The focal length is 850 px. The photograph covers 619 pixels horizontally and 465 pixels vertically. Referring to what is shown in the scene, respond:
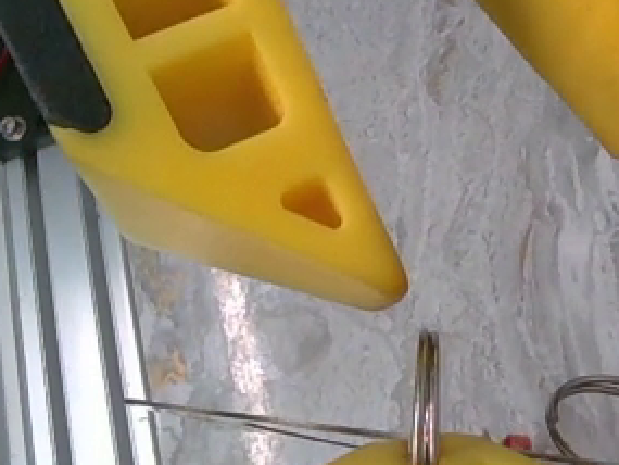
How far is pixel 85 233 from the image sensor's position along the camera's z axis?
440 millimetres

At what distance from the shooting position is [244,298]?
15.75 inches

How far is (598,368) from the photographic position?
33.9 centimetres

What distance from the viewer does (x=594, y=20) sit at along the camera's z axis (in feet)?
0.332

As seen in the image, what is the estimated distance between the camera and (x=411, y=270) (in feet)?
1.236

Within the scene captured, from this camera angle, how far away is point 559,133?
373 millimetres

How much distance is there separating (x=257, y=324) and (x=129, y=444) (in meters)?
0.077

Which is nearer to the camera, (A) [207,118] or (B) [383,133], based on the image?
(A) [207,118]

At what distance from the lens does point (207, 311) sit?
1.326 feet

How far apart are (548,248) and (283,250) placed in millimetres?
291

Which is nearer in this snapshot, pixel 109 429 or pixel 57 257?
pixel 109 429

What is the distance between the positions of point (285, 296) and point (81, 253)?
0.112 meters

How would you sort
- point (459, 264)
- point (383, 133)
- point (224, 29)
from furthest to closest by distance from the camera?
point (383, 133)
point (459, 264)
point (224, 29)

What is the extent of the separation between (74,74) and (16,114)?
411 mm

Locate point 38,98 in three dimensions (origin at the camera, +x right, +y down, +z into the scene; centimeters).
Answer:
(-2.5, -1.3, 8.2)

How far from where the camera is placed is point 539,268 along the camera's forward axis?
0.358m

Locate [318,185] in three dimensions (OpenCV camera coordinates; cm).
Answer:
(0.1, -0.5, 8.9)

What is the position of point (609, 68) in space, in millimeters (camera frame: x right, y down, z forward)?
(38, -21, 103)

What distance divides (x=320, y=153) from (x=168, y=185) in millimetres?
15

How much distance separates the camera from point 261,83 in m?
0.093

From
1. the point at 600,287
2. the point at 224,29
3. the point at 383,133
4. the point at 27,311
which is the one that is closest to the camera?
the point at 224,29

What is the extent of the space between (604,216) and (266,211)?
29.9 cm
